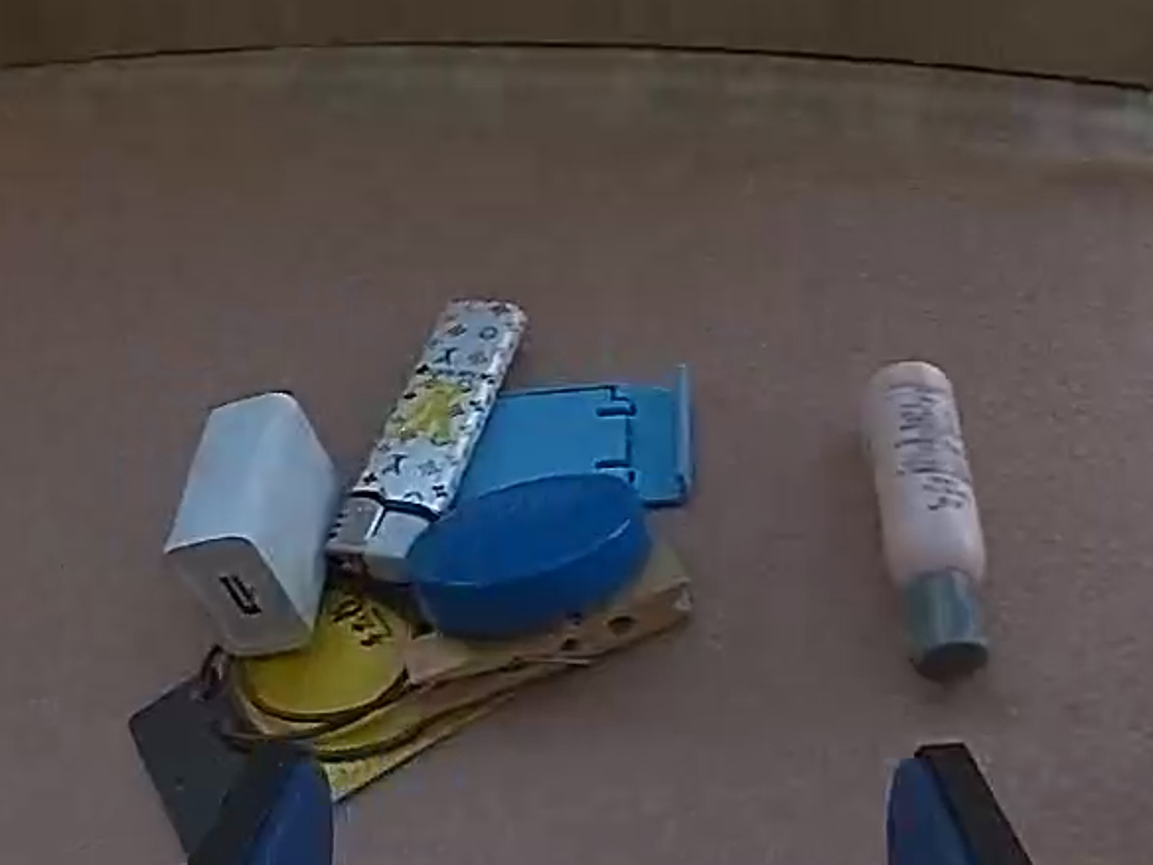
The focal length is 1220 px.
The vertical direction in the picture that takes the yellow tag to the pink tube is up.
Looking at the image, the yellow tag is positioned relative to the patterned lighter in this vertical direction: down.
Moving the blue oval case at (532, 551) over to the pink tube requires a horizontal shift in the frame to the right.
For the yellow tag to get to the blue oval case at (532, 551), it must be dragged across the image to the right.
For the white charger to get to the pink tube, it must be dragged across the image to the right.
